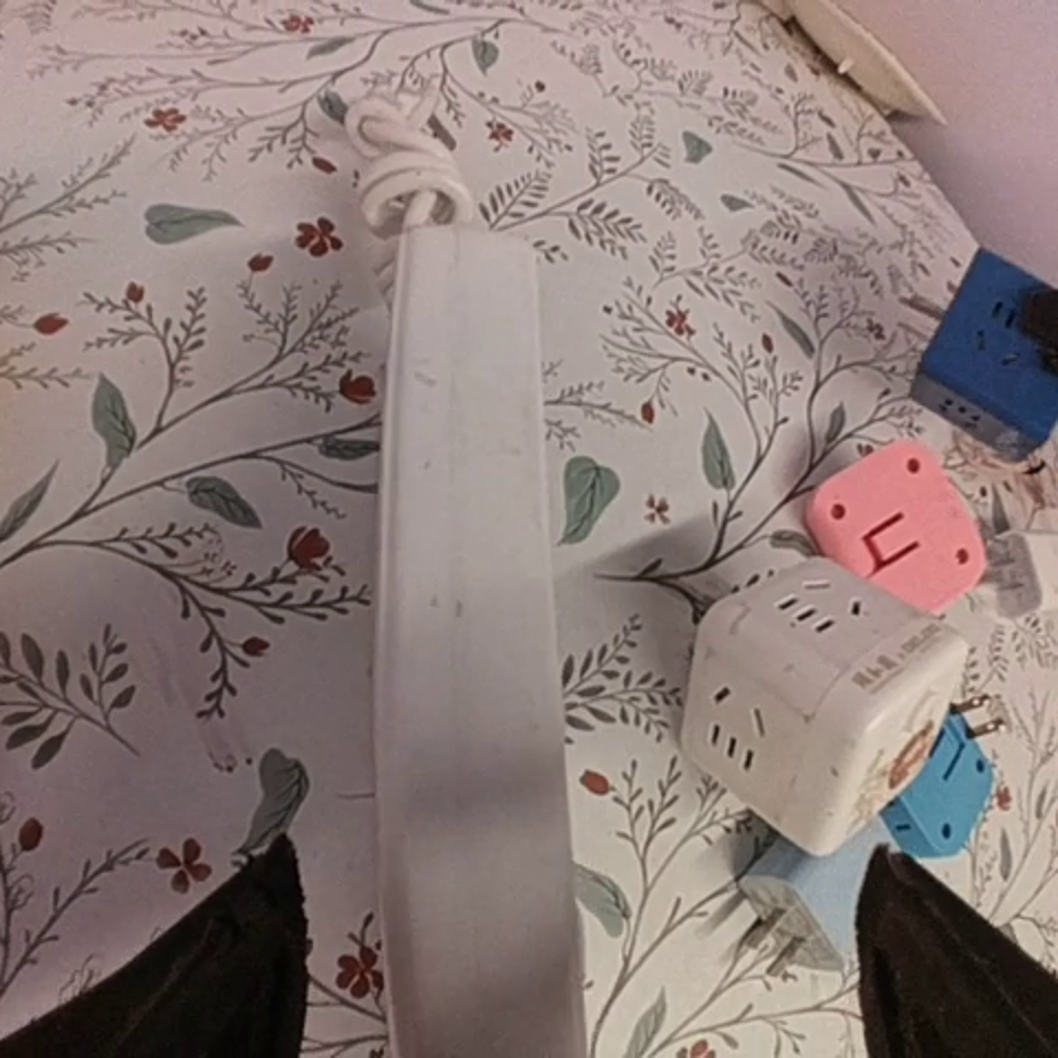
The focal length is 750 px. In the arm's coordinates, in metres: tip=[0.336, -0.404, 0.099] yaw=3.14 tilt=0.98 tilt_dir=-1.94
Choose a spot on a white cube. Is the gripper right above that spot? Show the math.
White cube: at (823, 682)
Going straight down, the gripper lands at: (531, 893)
Error right in the image: about 0.080 m
Error up in the image: about 0.044 m
Image right, in the arm's axes = (cos(yaw), sin(yaw)) = (cos(3.14), sin(3.14)) = (-1.000, 0.002)
Image up, in the arm's axes = (-sin(yaw), cos(yaw)) = (-0.002, -1.000)
Move = error right * image right + error up * image up = 0.080 * (-1.000, 0.002) + 0.044 * (-0.002, -1.000) = (-0.080, -0.044) m
Goal = tip + move = (0.336, -0.404) + (-0.080, -0.044) = (0.256, -0.448) m
Distance to move = sqrt((-0.080)^2 + (-0.044)^2) = 0.091 m
Lined up (within 0.02 m)? 0.091 >= 0.02, so no
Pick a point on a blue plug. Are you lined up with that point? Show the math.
Blue plug: at (986, 380)
Going straight down, the gripper lands at: (531, 893)
Error right in the image: about 0.179 m
Error up in the image: about 0.159 m
Image right, in the arm's axes = (cos(yaw), sin(yaw)) = (cos(3.14), sin(3.14)) = (-1.000, 0.002)
Image up, in the arm's axes = (-sin(yaw), cos(yaw)) = (-0.002, -1.000)
Move = error right * image right + error up * image up = 0.179 * (-1.000, 0.002) + 0.159 * (-0.002, -1.000) = (-0.179, -0.159) m
Goal = tip + move = (0.336, -0.404) + (-0.179, -0.159) = (0.157, -0.563) m
Distance to move = sqrt((-0.179)^2 + (-0.159)^2) = 0.239 m
Lined up (within 0.02 m)? 0.239 >= 0.02, so no
